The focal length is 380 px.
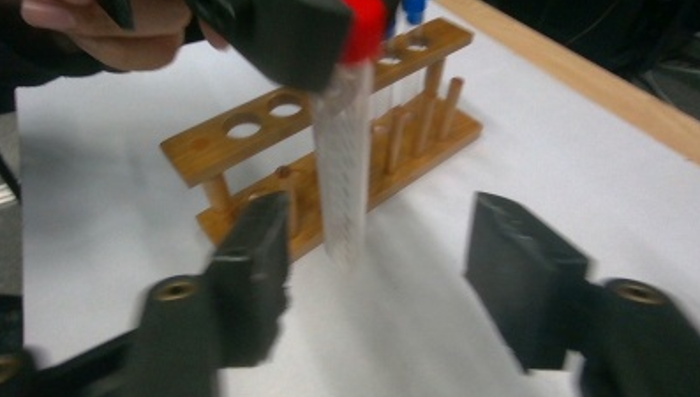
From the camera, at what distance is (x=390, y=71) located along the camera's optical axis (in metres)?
0.262

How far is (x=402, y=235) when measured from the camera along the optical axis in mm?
277

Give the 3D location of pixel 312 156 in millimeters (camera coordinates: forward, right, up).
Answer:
(307, -30, 34)

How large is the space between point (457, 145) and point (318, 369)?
0.678 feet

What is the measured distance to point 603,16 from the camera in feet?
4.188

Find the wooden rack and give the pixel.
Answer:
(304, 207)

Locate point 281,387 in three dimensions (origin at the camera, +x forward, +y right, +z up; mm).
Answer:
(209, -38, -104)

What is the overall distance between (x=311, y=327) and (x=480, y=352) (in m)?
0.101

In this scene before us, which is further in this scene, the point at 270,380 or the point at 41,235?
the point at 41,235

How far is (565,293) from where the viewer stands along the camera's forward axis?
6.9 centimetres

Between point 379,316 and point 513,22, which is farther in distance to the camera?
point 513,22

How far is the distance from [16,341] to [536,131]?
46.3cm

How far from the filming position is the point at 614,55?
4.480 feet

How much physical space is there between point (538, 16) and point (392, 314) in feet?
4.856

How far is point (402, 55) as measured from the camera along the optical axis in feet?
0.910

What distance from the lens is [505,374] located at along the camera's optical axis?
216 mm

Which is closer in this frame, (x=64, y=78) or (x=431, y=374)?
(x=431, y=374)

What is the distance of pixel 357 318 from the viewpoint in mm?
236
